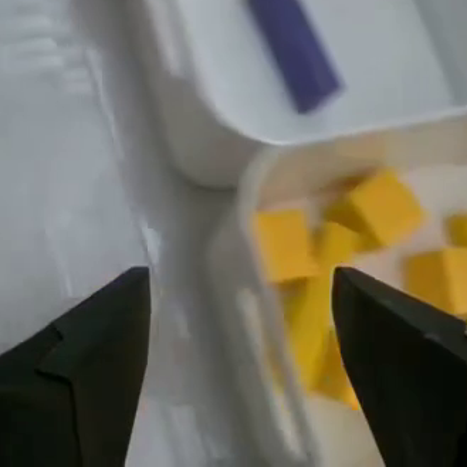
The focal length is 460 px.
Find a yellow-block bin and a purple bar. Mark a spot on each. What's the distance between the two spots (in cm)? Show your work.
Yellow-block bin: pixel (378, 209), depth ~ 20.9 cm
Purple bar: pixel (301, 61), depth ~ 23.0 cm
Difference across the image ~ 8.0 cm
Depth difference = 23.0 - 20.9 = 2.1 cm
Distance = sqrt(difference across the image**2 + depth difference**2) = sqrt(8.0**2 + 2.1**2) = 8.3 cm
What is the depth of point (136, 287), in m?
0.09
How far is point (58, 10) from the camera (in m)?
0.23
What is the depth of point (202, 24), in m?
0.24
